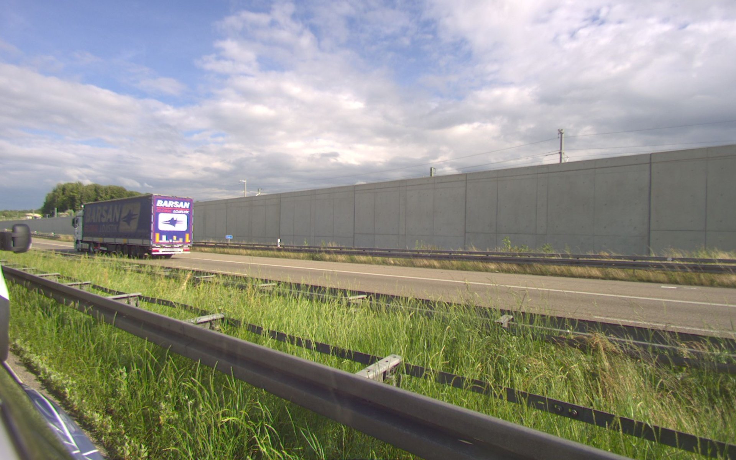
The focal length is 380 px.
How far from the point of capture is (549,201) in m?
22.5

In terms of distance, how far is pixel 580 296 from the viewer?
33.8 ft

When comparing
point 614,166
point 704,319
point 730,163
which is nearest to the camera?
point 704,319

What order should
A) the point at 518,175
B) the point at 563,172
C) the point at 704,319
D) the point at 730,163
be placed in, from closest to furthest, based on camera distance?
1. the point at 704,319
2. the point at 730,163
3. the point at 563,172
4. the point at 518,175

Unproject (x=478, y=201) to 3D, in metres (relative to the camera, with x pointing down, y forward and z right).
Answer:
(-1.76, 25.26, 7.69)

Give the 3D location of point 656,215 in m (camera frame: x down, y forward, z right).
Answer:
(-0.63, 19.24, 14.82)

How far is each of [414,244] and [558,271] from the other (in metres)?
12.8

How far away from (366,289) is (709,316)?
7.66m

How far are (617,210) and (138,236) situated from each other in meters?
28.3

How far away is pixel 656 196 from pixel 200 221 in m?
25.0

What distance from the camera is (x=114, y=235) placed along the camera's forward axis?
89.5 feet

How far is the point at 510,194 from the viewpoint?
23934 millimetres

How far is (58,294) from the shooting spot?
232 inches

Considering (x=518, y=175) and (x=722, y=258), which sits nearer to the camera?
(x=722, y=258)

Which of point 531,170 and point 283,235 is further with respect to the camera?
point 283,235

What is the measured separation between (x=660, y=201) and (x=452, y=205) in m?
11.4

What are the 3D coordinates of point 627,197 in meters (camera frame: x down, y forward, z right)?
(-1.61, 20.05, 13.92)

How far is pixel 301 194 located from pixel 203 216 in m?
14.1

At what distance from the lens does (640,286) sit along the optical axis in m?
12.9

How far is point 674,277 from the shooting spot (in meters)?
14.0

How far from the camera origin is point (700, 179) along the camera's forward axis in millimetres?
18230

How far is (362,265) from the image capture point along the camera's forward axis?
22142 millimetres

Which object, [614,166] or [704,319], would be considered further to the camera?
[614,166]
